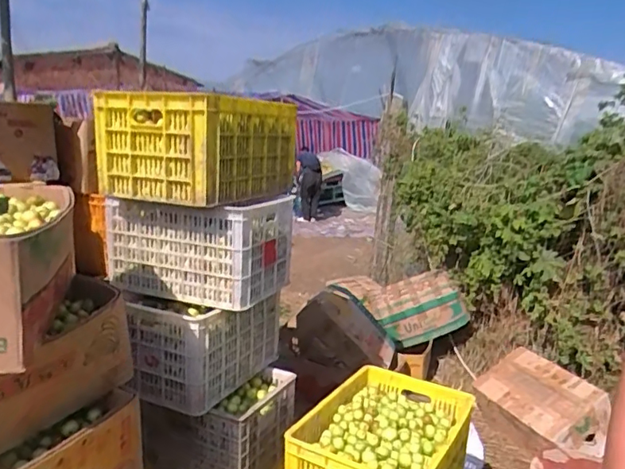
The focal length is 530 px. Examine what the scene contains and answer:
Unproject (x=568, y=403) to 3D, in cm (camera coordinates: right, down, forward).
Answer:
(113.8, 75.2, 237.7)

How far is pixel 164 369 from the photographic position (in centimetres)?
146.2

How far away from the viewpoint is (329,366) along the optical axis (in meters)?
2.736

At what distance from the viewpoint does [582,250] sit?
8.664ft

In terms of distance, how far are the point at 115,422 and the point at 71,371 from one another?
169 mm

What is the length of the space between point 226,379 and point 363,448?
17.06 inches

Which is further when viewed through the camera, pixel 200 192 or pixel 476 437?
pixel 476 437

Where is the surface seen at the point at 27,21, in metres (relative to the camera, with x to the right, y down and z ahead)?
(-0.770, -0.577, 1.442)

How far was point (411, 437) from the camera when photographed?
152.6 centimetres

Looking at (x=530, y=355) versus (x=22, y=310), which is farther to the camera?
(x=530, y=355)

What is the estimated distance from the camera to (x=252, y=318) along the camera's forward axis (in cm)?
165.8

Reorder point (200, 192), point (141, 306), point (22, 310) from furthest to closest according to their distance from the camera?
point (141, 306), point (200, 192), point (22, 310)

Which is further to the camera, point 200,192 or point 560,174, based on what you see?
point 560,174

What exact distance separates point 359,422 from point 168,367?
0.577 meters

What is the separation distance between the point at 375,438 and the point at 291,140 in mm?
894

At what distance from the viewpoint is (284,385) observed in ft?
5.517

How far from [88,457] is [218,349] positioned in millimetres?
492

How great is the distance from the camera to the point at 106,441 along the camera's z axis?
1.108 meters

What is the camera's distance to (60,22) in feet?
4.807

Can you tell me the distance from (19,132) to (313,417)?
1.158 meters

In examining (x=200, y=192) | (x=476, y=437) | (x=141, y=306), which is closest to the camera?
(x=200, y=192)

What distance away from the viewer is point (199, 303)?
148.5cm

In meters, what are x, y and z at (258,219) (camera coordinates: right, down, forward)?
(-0.151, -0.041, 1.484)
